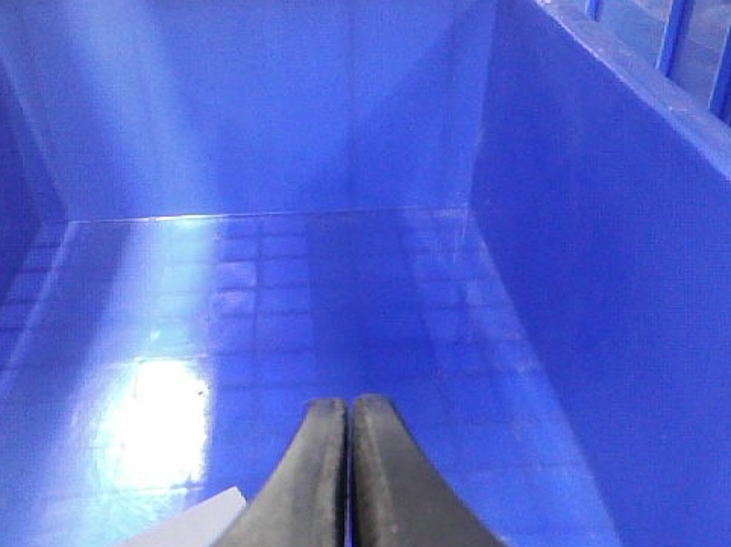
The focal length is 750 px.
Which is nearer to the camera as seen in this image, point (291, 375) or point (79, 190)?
point (291, 375)

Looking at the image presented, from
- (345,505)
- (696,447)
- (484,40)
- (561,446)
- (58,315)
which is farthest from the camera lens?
(484,40)

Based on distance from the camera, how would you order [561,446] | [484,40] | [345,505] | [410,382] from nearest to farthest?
[345,505], [561,446], [410,382], [484,40]

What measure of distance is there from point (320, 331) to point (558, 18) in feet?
0.678

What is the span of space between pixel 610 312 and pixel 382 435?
0.776 ft

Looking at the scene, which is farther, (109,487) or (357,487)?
(109,487)

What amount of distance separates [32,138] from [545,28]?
0.327 m

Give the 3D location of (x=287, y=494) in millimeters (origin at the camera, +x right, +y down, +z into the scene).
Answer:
(-9, 25, 87)

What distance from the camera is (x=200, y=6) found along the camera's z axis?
1.498 feet

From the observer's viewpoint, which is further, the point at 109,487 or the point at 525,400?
the point at 525,400

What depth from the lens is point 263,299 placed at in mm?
457

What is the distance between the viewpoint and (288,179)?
526 mm

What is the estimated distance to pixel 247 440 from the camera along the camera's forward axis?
0.362 m

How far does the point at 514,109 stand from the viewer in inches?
17.30

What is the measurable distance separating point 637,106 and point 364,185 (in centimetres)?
26.8

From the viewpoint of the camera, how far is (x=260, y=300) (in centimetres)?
45.6

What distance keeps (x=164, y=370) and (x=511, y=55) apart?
26.7 cm

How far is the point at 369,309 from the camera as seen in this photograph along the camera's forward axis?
44.7cm

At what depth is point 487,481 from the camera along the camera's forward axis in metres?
0.340

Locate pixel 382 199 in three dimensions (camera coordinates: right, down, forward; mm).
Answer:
(13, -54, 540)

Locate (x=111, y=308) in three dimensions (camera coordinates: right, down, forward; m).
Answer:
(-0.152, 0.021, 0.449)

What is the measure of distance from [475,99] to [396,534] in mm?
453

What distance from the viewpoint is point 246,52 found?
0.474m
